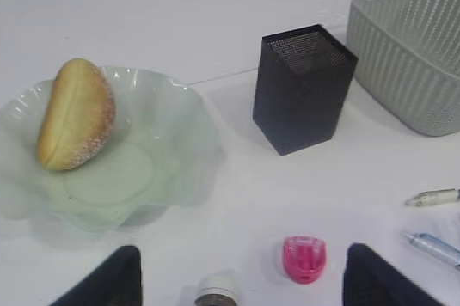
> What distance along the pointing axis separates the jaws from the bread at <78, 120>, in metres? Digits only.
0.288
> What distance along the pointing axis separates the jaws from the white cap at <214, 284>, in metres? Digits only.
0.164
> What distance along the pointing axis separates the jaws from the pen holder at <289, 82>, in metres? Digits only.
0.304
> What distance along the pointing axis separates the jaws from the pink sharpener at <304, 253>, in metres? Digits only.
0.214
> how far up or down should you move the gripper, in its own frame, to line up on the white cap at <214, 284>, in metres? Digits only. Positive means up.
-0.128
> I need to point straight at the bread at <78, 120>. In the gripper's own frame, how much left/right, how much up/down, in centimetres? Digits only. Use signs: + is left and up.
[15.3, -3.4]
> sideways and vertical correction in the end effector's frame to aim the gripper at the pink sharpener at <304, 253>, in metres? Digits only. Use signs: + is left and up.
[-0.057, -0.133]
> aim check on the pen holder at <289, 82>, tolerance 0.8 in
No
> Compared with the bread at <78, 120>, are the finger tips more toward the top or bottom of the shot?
Bottom
